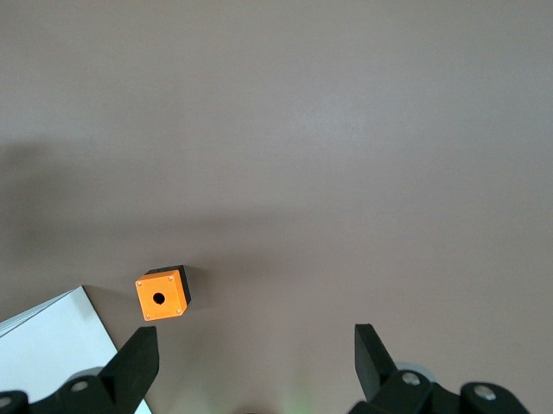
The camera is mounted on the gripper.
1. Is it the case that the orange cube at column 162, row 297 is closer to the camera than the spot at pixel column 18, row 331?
no
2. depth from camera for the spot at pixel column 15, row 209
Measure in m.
0.65
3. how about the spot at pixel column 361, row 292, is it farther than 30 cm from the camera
yes
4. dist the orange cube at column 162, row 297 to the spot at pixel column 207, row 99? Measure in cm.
37
